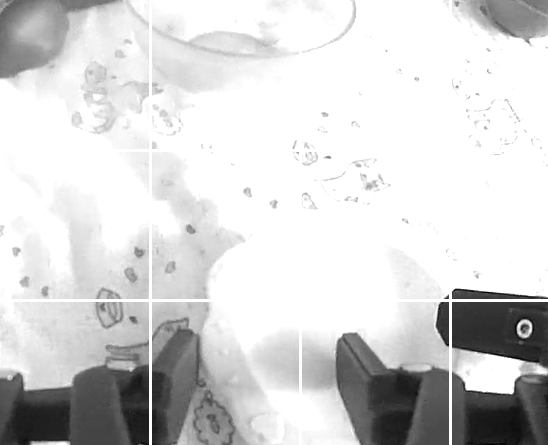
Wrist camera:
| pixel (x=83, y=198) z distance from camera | 0.21 metres |
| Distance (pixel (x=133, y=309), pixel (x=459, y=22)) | 0.26 metres |
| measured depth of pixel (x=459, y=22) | 0.32 metres |
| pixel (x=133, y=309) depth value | 0.19 metres |
